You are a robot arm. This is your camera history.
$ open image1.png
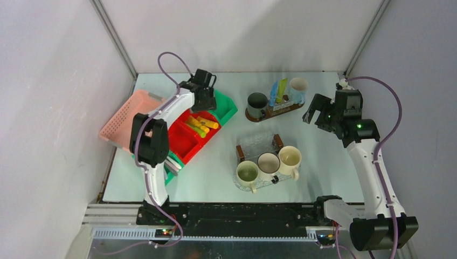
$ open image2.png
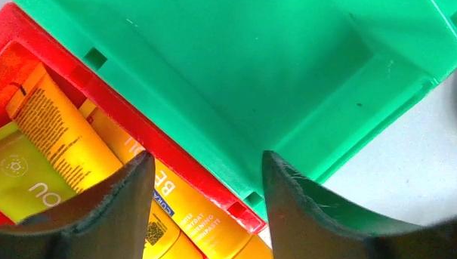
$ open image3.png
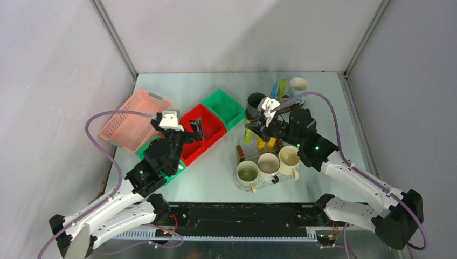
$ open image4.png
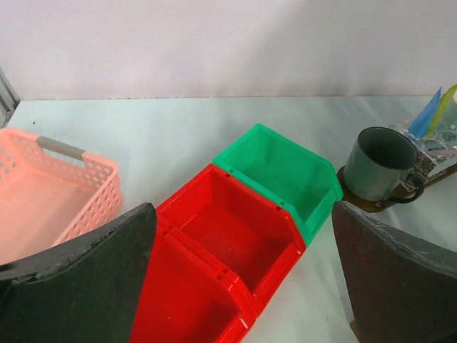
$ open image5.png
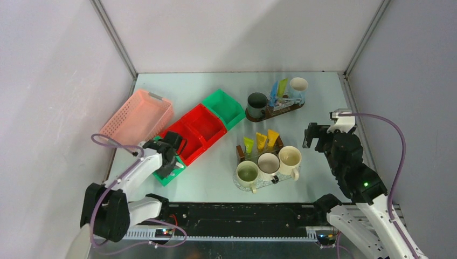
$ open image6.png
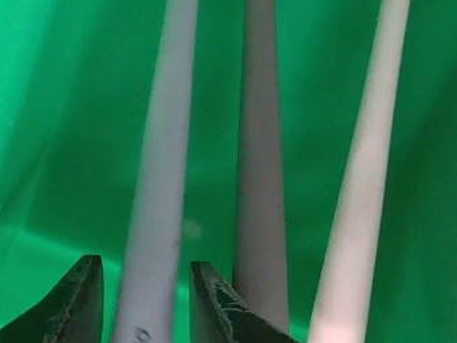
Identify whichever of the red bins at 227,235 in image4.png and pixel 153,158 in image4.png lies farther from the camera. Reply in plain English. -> Pixel 153,158 in image4.png, by depth.
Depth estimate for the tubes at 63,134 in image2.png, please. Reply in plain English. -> Its depth is about 17.3 cm.
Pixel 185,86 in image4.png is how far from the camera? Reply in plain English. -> Somewhere near 68.3 cm.
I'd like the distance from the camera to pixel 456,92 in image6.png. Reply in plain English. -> Estimated at 16.3 cm.
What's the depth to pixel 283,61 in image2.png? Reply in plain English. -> Depth: 20.7 cm.
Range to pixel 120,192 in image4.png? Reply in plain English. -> Close to 47.7 cm.
